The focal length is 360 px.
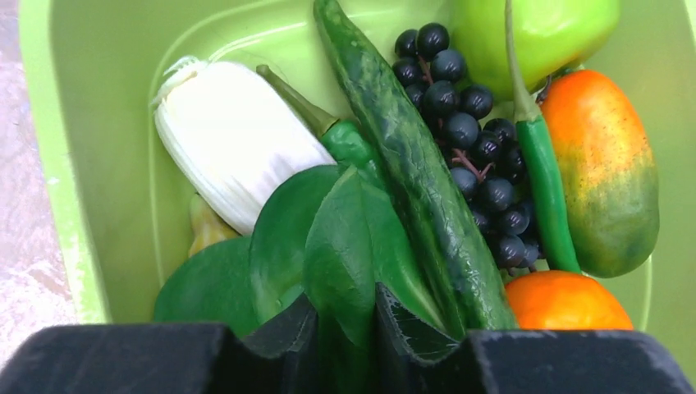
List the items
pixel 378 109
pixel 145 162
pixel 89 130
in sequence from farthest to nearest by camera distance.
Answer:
pixel 378 109
pixel 145 162
pixel 89 130

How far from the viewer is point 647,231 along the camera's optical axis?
17.9cm

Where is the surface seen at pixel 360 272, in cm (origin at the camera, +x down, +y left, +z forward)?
(2.2, -0.2, 10.9)

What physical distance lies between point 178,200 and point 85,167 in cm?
5.3

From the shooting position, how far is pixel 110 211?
0.12 metres

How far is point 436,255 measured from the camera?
0.15m

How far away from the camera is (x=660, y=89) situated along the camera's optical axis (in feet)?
0.60

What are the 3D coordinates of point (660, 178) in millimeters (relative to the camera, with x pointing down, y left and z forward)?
(-13, -169, 194)

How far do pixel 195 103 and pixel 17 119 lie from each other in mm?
102

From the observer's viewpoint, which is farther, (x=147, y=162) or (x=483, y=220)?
(x=483, y=220)

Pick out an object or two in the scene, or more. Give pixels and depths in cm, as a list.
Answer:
- toy food (410, 180): 16.3 cm
- lime-green plastic bowl (49, 164): 10.7 cm

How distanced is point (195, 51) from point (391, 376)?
171 mm

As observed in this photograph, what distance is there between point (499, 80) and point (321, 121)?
0.09 metres

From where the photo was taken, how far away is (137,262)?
133 millimetres

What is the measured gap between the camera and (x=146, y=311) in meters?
0.13

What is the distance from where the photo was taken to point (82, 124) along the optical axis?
116 mm

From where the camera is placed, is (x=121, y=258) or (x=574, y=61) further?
(x=574, y=61)

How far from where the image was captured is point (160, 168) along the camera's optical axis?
15.8 centimetres
